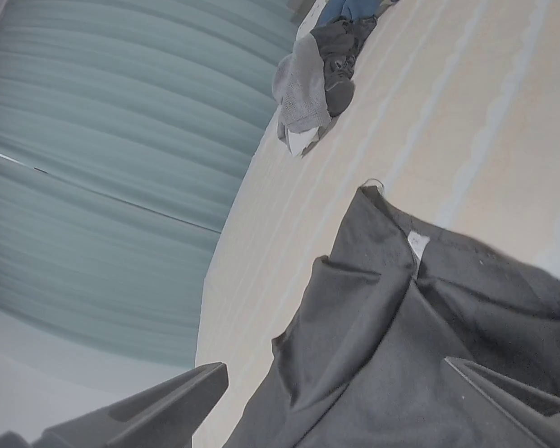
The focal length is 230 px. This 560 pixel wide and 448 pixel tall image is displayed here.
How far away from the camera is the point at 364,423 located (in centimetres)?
11.4

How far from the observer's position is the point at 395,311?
0.431 ft

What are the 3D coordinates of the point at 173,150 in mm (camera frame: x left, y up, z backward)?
(708, 480, -1494)

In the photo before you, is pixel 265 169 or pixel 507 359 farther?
pixel 265 169

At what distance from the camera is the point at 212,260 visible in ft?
4.789

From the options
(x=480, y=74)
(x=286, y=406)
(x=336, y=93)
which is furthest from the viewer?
(x=336, y=93)

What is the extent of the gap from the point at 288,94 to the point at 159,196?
148.9cm

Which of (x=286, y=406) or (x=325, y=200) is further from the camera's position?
(x=325, y=200)

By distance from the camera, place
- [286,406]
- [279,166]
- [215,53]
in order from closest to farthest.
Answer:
[286,406]
[279,166]
[215,53]

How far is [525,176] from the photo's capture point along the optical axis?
84 mm

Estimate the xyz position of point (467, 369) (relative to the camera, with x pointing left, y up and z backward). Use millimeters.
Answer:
(-64, -51, -55)

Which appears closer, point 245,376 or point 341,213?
point 341,213

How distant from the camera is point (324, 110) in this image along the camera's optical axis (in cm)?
35.1

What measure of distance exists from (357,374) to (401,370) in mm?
44

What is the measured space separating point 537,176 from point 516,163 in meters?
0.017

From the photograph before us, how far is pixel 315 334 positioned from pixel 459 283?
141 mm

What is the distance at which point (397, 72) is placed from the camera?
0.807ft

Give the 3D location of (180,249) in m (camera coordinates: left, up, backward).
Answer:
(0.767, -0.180, -1.756)

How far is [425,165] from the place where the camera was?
0.538 feet

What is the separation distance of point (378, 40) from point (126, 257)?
6.580 feet

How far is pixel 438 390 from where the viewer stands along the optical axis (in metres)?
0.083

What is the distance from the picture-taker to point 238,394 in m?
0.373

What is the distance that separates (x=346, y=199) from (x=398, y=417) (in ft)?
0.697
